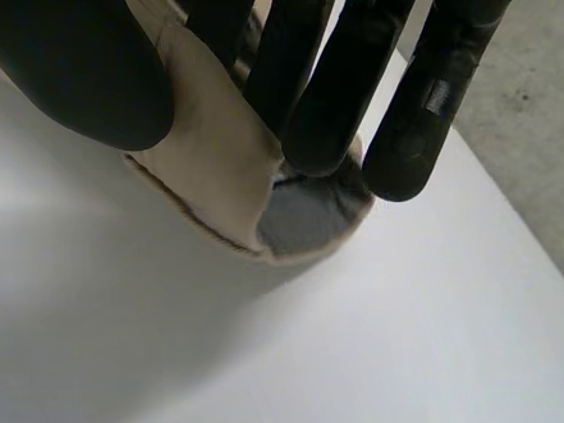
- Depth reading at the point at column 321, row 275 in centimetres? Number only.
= 27.4
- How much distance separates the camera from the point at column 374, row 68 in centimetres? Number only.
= 12.7
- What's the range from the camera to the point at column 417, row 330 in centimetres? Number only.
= 30.4
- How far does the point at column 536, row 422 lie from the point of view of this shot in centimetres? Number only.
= 34.1
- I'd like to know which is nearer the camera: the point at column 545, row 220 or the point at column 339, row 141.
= point at column 339, row 141
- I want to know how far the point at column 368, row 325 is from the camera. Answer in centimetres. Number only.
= 27.6
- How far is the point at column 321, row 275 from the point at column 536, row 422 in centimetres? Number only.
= 18.6
